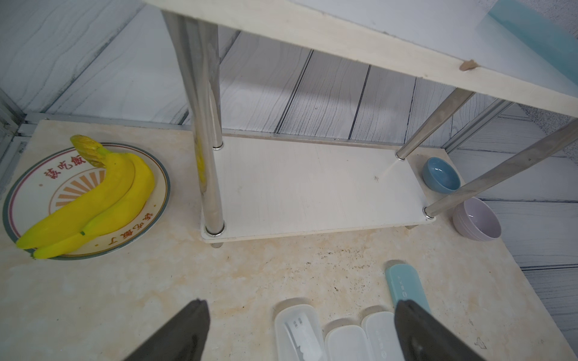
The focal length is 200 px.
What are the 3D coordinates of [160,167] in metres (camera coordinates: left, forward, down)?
(0.248, 0.370, -0.041)

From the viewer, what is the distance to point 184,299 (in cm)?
30.9

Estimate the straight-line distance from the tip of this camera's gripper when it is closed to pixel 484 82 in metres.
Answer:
0.19

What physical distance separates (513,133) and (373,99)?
451mm

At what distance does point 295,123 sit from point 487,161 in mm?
639

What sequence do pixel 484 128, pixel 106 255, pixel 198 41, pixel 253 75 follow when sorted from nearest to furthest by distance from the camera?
pixel 198 41 < pixel 106 255 < pixel 253 75 < pixel 484 128

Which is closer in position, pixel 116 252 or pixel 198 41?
pixel 198 41

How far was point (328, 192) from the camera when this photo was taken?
409 millimetres

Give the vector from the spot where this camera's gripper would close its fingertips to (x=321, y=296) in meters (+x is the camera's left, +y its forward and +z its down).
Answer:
(-0.046, 0.276, 0.130)

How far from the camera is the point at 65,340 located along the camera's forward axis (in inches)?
9.95

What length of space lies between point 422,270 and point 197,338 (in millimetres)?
519

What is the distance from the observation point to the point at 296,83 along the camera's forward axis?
464mm

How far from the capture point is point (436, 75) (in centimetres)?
13.0

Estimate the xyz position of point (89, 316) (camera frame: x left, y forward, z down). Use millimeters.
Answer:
(277, 269, 156)

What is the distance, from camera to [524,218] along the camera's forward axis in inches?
22.92

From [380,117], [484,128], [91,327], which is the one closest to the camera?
[91,327]

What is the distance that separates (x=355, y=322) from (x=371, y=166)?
31.1 cm

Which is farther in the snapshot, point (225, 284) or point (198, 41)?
point (225, 284)

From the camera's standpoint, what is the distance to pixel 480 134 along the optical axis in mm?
681

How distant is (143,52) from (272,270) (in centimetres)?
41.7

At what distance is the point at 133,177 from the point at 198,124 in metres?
0.26

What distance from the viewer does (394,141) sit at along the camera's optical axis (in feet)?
2.35

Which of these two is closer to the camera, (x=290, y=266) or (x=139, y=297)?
(x=139, y=297)

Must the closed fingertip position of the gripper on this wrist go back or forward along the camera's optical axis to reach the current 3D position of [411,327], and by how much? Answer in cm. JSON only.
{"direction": "back", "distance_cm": 1.8}

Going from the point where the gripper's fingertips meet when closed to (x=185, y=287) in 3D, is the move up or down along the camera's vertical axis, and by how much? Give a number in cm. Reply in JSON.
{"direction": "down", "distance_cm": 9.0}

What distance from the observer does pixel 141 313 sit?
0.29 metres

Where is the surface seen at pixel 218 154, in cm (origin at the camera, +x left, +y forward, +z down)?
(14.4, 37.3, -6.4)
